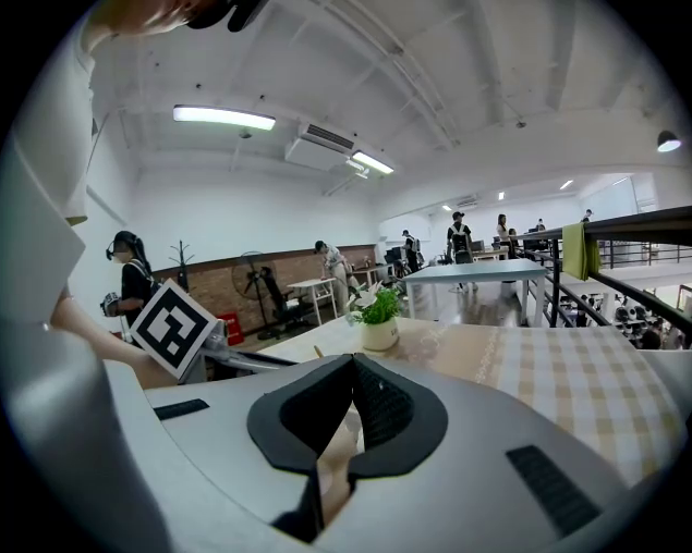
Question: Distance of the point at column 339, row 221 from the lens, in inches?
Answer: 161.7 inches

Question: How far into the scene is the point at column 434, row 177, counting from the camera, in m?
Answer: 3.485 meters

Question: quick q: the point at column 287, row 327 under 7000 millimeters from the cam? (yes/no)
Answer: yes

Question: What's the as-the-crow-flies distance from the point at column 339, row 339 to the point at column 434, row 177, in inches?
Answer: 180.7 inches

